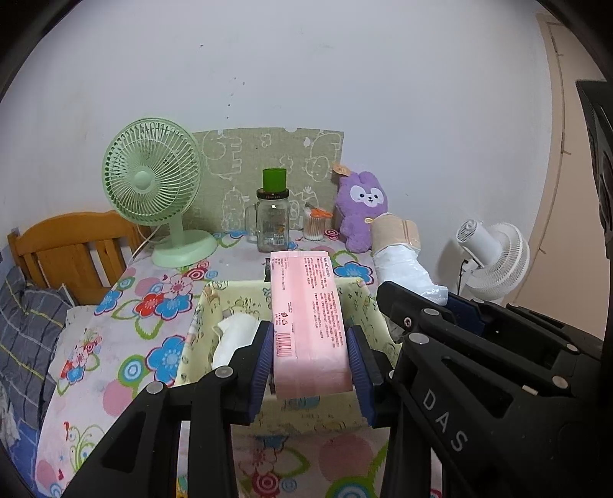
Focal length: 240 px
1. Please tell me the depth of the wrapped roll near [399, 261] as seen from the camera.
Estimated at 14.0 cm.
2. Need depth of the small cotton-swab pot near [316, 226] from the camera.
About 58.6 cm.
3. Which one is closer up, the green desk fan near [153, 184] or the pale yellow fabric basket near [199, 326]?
The pale yellow fabric basket sits closer.
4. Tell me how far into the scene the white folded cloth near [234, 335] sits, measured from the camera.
About 24.5 cm.
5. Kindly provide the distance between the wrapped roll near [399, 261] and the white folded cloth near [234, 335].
Around 19.1 cm, point to point.
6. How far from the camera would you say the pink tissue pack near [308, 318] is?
12.4 cm or so.
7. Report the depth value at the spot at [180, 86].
The camera is 40.2 cm from the spot at [180, 86].
